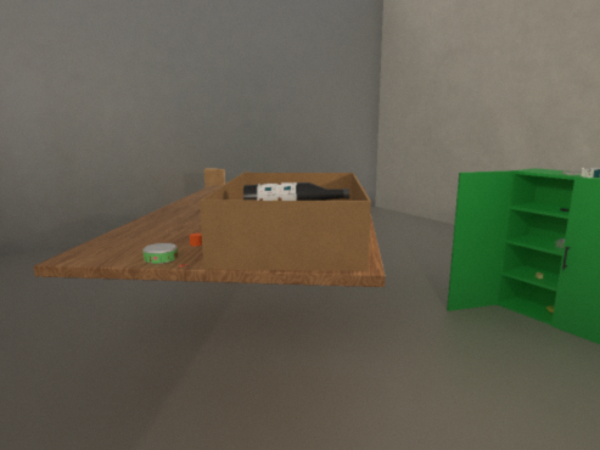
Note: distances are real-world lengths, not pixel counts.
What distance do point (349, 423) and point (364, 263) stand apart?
2.525 ft

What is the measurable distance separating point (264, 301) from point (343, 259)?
64.27 inches

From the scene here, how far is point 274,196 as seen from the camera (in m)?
1.247

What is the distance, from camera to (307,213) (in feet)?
3.383

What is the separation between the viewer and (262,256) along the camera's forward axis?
1060 millimetres

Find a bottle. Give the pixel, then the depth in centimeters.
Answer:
(292, 192), 124.4 centimeters

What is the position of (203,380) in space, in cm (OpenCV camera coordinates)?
(-39.8, 64.2, 180.1)

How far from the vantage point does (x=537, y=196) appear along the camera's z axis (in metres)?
2.475

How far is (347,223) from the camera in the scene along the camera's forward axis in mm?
1031

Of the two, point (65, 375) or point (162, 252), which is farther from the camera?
point (65, 375)

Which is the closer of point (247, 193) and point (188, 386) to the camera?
point (247, 193)

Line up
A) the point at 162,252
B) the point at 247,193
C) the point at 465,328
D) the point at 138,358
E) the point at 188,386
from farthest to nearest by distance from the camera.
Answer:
the point at 465,328
the point at 138,358
the point at 188,386
the point at 247,193
the point at 162,252

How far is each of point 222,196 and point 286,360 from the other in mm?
988

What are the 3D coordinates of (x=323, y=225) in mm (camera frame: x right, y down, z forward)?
(54, 2, 1036)

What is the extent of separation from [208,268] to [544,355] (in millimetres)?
1676

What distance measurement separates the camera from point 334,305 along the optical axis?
8.300ft

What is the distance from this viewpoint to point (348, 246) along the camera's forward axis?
1044 mm

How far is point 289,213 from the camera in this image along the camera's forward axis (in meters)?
1.033

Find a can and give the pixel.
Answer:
(160, 253)
